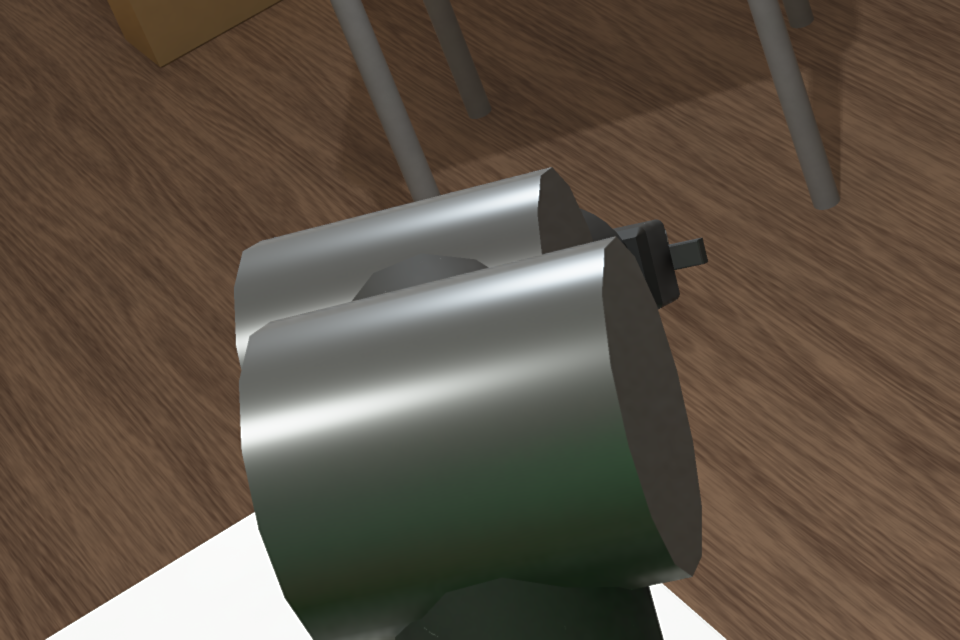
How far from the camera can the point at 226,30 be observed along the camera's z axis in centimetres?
351.4

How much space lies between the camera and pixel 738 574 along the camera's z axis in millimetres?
2304

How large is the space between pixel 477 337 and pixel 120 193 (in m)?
2.62

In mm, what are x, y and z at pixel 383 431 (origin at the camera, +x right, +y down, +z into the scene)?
(-24, 27, 666)

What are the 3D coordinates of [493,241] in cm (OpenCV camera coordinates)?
(0.4, -2.3, 79.2)

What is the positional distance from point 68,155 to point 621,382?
9.133 feet

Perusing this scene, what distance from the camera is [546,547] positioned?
0.67 m

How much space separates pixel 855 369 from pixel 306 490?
185.2cm

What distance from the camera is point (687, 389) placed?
8.347 ft

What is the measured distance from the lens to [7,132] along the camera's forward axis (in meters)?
3.49

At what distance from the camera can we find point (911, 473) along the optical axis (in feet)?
7.66

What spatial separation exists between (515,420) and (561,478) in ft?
0.06

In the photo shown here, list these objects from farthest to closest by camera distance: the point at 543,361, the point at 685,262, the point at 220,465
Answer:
the point at 220,465 > the point at 685,262 > the point at 543,361

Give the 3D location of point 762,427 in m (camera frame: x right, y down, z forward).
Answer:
(0.255, 0.097, 2.458)

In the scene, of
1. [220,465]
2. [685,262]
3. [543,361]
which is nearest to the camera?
[543,361]

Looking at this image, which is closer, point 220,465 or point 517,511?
point 517,511

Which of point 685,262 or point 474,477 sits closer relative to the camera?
point 474,477

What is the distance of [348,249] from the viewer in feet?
2.66

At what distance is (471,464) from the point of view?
25.99 inches

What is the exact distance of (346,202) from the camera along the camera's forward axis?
305.0 centimetres

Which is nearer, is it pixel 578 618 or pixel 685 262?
pixel 578 618

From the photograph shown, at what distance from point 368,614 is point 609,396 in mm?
88

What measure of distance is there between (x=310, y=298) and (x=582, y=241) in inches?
3.67
